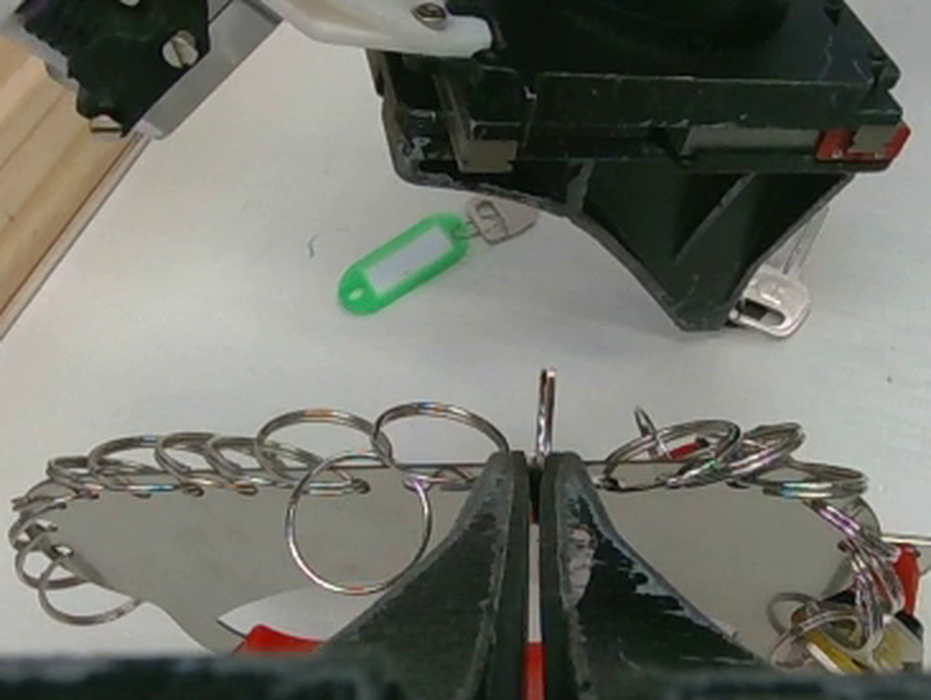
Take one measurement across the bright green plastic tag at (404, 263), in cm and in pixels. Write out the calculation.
True span ≈ 5.0 cm
Opposite edges: (341, 303), (469, 224)
Apparent span = √((469 - 341)² + (303 - 224)²) = 150 px
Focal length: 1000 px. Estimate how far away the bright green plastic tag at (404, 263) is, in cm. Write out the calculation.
Distance = focal length · true span / apparent span = 1000 · 5.0 / 150 = 33.3 cm
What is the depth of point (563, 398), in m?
0.285
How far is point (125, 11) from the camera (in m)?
0.153
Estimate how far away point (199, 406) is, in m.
0.319
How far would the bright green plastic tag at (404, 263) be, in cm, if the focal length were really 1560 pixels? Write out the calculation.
Distance = focal length · true span / apparent span = 1560 · 5.0 / 150 = 52.0 cm
